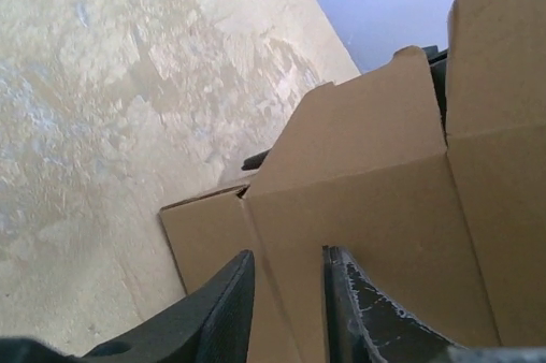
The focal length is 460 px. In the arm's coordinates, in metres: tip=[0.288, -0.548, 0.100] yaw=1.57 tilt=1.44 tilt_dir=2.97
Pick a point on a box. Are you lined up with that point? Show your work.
Box: pixel (503, 224)
Where the gripper would land if it went straight down: (294, 253)
Gap right in the picture ≈ -0.005 m, ignoring height (the point only appears right of the landing spot because of the viewpoint)
Gap up in the picture ≈ -0.009 m, ignoring height (the point only appears above the landing spot because of the viewpoint)
Picture right, in the arm's axes = (cos(yaw), sin(yaw)) = (cos(1.57), sin(1.57)) = (0.001, 1.000)
Picture up, in the arm's axes = (-sin(yaw), cos(yaw)) = (-1.000, 0.001)
Move = gap right × picture right + gap up × picture up = -0.005 × (0.001, 1.000) + (-0.009) × (-1.000, 0.001) = (0.009, -0.005) m
Target = tip + move = (0.288, -0.548) + (0.009, -0.005) = (0.297, -0.553) m
Length of the move = √(0.009² + (-0.005)²) = 0.010 m
Lined up (within 0.02 m)? 0.010 < 0.02, so yes
